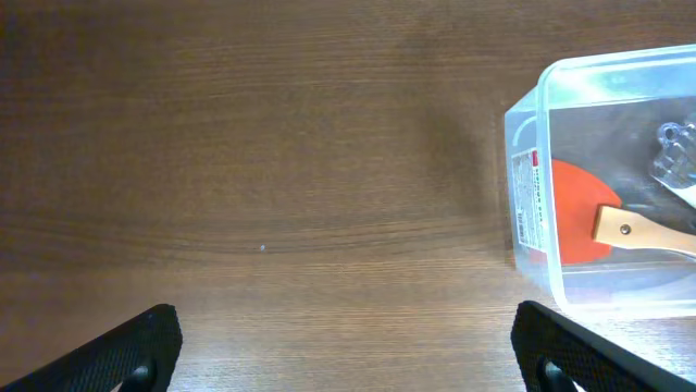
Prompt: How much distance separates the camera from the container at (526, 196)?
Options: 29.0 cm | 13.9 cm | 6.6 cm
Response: 29.0 cm

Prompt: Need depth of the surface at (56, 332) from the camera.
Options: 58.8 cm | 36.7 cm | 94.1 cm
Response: 36.7 cm

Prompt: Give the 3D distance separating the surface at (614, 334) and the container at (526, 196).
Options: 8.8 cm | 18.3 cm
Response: 18.3 cm

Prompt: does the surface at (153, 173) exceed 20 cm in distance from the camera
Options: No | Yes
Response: Yes

